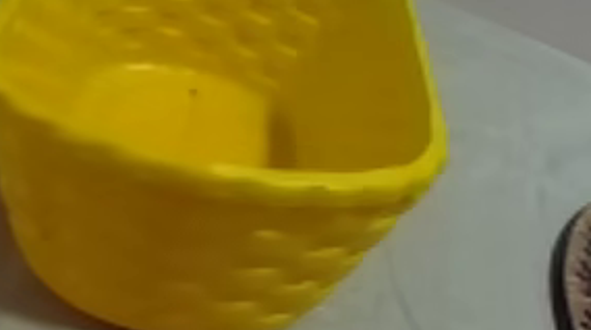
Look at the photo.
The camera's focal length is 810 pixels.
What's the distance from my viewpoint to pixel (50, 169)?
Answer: That's 0.272 m.
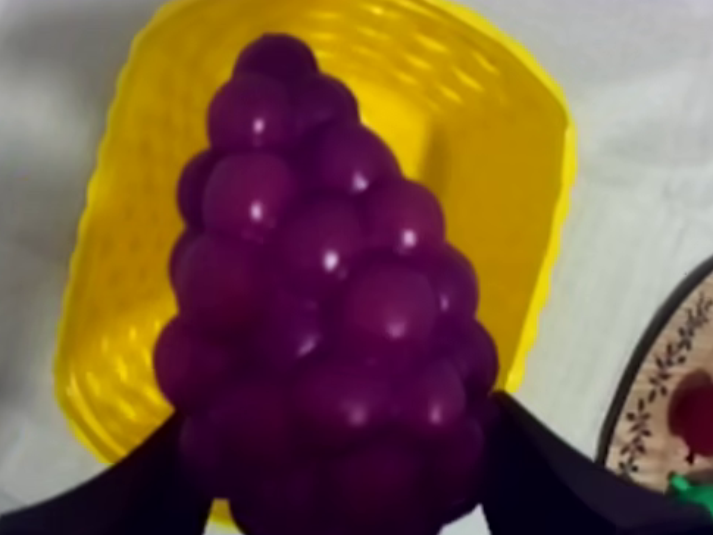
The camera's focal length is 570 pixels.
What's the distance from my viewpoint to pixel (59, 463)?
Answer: That's 0.321 m.
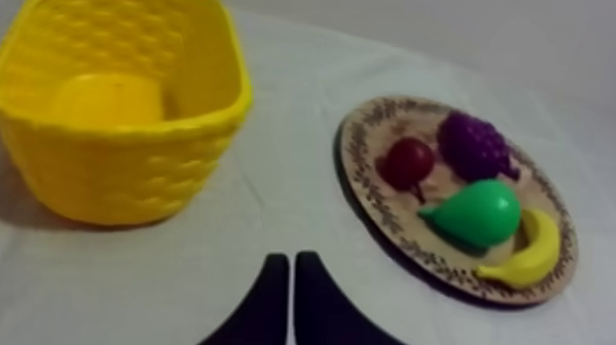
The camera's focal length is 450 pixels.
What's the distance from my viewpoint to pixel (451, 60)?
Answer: That's 0.757 m.
